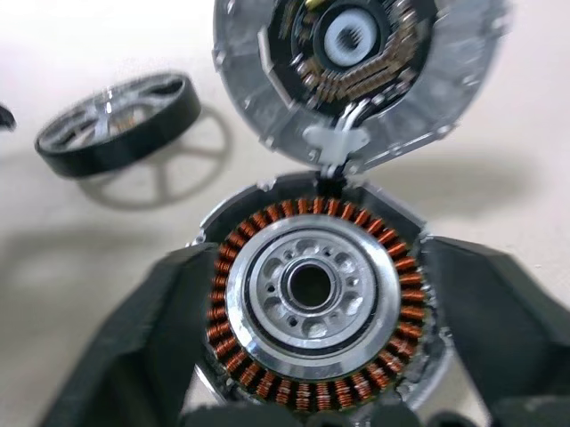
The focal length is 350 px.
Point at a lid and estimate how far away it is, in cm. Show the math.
Position in the image: (353, 84)
Edge pixels: (226, 86), (480, 86)
Apparent size = 480 - 226 = 254 px
Physical size ≈ 8.4 cm
Depth = focal length * physical size / apparent size = 350 * 8.4 / 254 = 11.6 cm
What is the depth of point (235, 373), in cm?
11.1
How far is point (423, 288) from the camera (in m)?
0.118
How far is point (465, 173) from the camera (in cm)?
16.8
